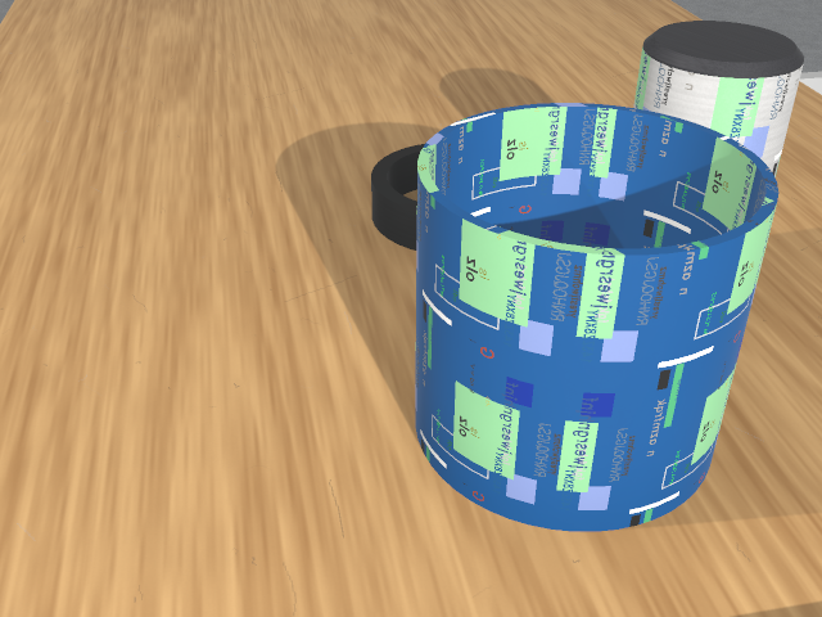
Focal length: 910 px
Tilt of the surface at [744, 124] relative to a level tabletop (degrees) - 90 deg
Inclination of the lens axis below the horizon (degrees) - 33 deg
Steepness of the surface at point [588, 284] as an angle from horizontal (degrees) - 90 deg
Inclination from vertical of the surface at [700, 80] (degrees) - 1 deg
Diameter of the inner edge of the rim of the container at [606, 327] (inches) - 4.3 in
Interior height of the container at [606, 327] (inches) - 4.1 in
